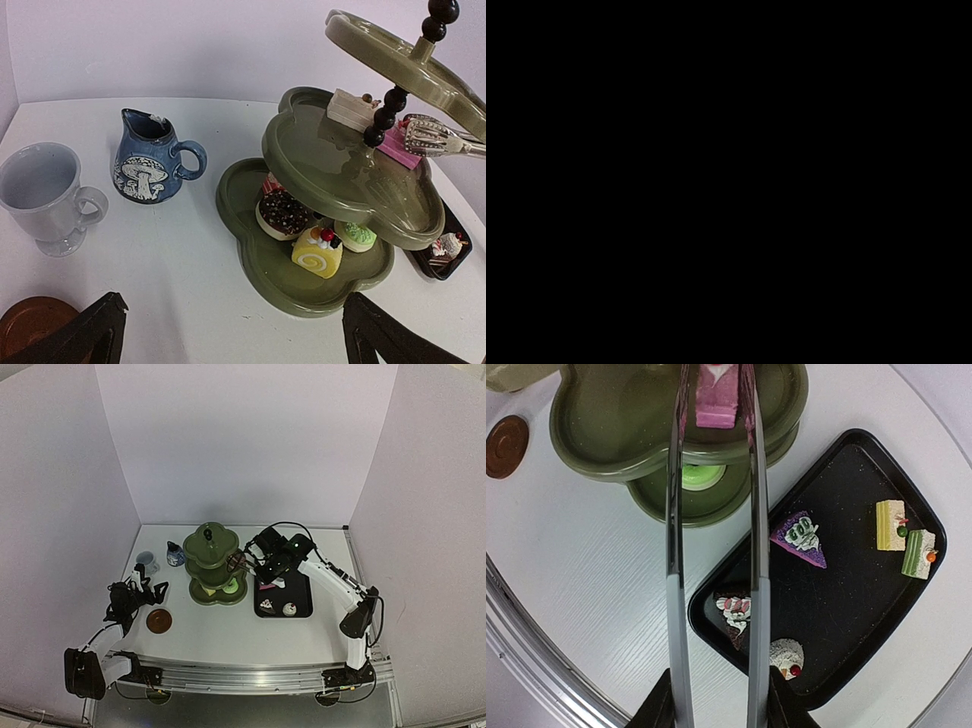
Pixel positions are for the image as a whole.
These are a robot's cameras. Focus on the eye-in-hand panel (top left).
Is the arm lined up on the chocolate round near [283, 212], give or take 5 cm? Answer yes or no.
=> no
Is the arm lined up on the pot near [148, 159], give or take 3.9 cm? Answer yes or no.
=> no
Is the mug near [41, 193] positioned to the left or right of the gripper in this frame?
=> left
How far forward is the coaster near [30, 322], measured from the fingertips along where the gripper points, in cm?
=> 2.6
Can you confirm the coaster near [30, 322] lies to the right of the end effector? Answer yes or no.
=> no
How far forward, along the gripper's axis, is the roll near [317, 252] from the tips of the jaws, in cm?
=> 15.0
